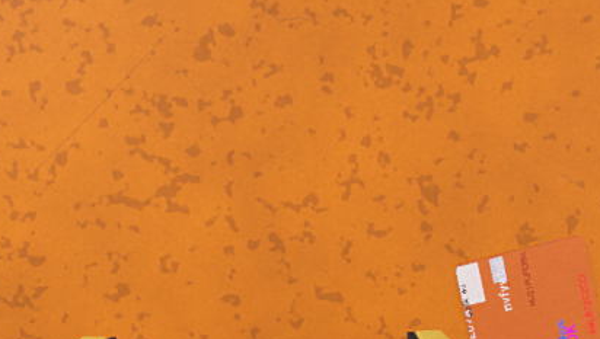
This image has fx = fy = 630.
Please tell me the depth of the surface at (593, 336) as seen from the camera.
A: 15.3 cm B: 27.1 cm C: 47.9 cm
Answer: B
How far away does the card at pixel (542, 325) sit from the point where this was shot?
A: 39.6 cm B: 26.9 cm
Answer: B
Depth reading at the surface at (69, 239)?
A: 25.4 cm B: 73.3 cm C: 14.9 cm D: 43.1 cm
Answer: A
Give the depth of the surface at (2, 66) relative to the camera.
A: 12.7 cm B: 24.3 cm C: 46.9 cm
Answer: B
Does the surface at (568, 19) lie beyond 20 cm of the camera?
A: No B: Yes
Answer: B
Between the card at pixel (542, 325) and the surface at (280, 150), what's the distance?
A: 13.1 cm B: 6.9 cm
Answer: A
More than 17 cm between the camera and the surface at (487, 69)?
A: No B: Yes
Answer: B
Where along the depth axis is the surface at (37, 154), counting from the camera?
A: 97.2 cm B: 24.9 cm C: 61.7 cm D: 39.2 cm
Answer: B
